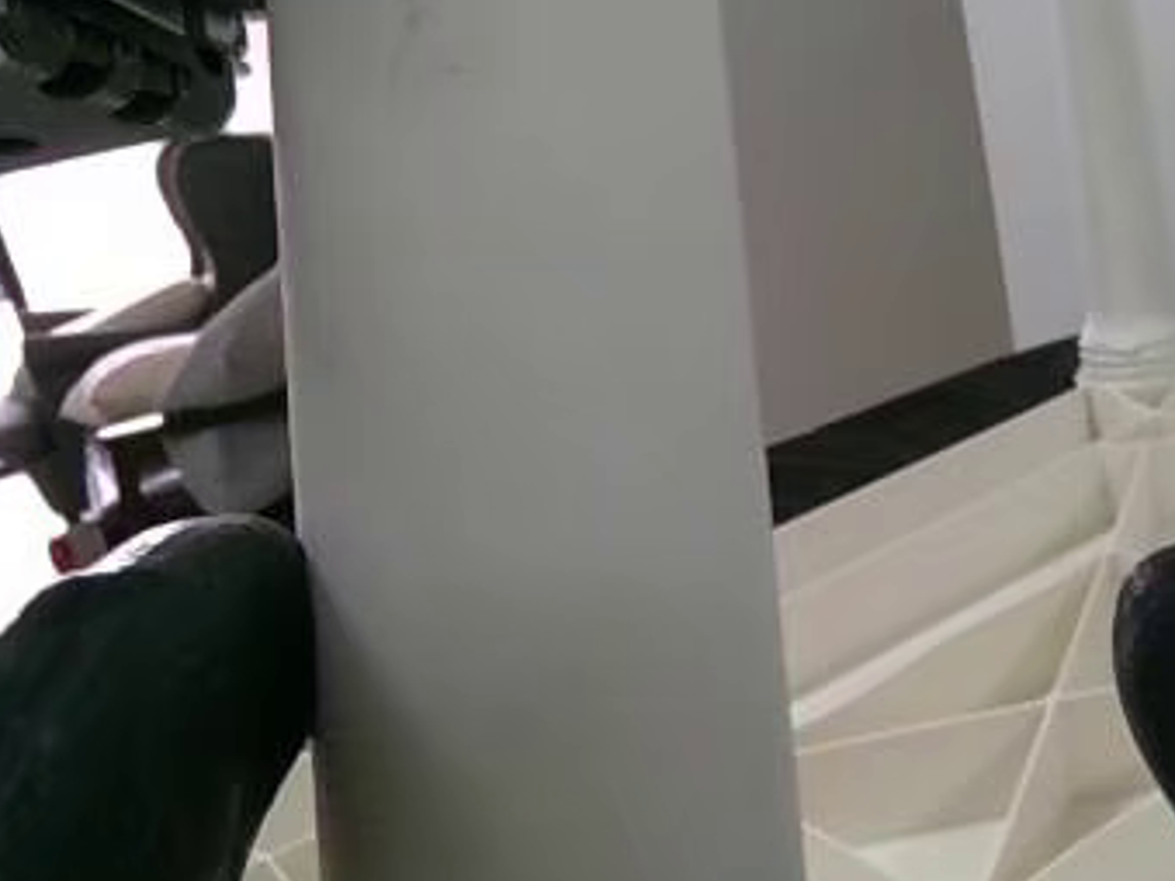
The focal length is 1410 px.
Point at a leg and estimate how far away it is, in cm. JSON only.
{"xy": [542, 518], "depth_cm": 8.7}
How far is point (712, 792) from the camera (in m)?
0.086
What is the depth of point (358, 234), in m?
0.092
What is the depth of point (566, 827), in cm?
8.4
